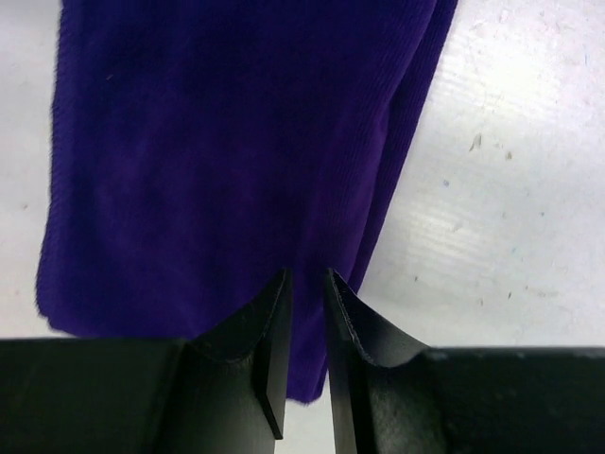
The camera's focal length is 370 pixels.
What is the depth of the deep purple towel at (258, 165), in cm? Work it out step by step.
Real size ≈ 15.0 cm
Endpoints: (53, 105), (388, 203)
Size in the image = sqrt((388 - 53)^2 + (203 - 105)^2) = 349 px
Distance = focal length * real size / size in the image = 370 * 15.0 / 349 = 15.9 cm
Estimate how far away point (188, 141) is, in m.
0.16
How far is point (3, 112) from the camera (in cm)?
17.1
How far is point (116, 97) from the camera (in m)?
0.15
